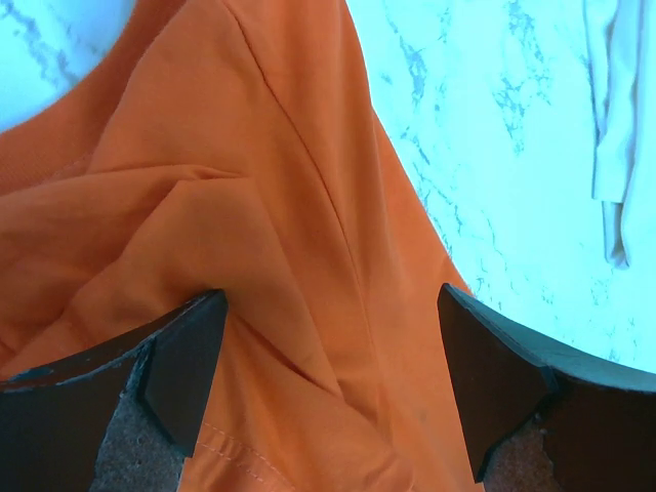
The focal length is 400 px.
Guess how far the orange fabric located at column 238, row 169 is from the lens. Use cm. No need to be exact. Tell me briefly. 14 centimeters, roughly.
Please find the distance between the cloth located at column 620, row 26 and the gripper's fingertips. Use cm. No need to be exact. Tell me briefly. Something like 31 centimeters.
what sideways move puts the gripper in line with the orange fabric located at column 238, row 169? Use cm. No need to be exact. Tell me briefly. Close to 3 centimeters left.
